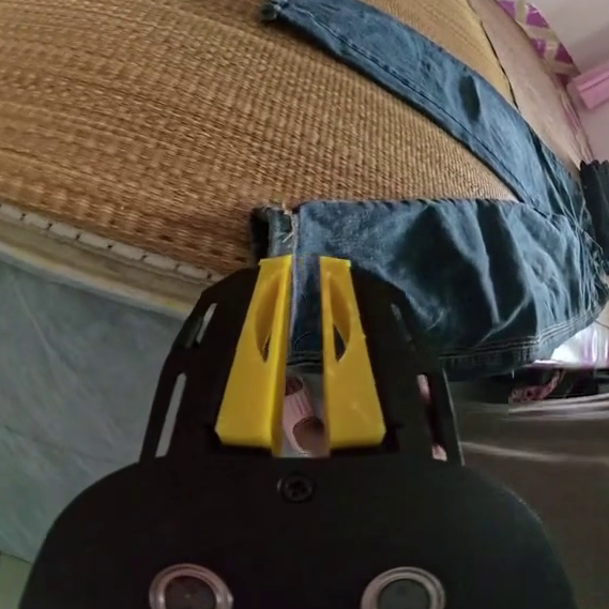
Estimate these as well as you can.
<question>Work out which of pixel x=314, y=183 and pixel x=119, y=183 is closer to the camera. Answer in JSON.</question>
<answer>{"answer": "pixel x=119, y=183"}</answer>
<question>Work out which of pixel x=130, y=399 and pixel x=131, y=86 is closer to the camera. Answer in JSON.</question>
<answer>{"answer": "pixel x=131, y=86"}</answer>
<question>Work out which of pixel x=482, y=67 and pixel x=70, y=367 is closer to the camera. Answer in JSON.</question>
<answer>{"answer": "pixel x=482, y=67"}</answer>
